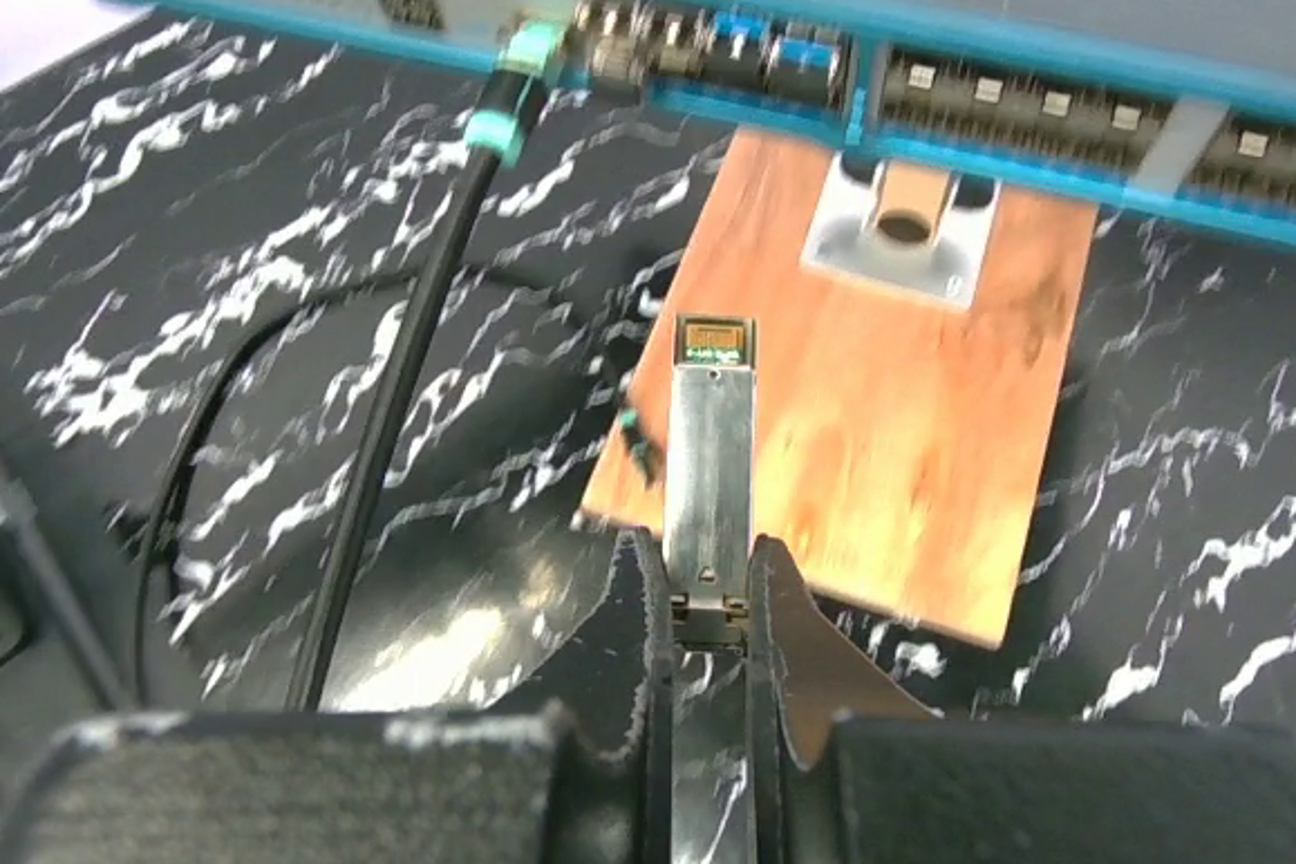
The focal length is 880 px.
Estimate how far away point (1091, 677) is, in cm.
43.3
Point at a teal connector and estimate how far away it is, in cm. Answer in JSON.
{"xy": [518, 79], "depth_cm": 19.6}
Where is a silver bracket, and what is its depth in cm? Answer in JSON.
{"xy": [900, 233], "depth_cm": 45.0}
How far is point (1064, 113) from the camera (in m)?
0.181
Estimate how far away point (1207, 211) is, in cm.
19.3
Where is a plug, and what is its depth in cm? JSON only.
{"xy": [712, 446], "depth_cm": 13.6}
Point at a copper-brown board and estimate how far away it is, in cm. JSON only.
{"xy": [896, 412], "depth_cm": 46.9}
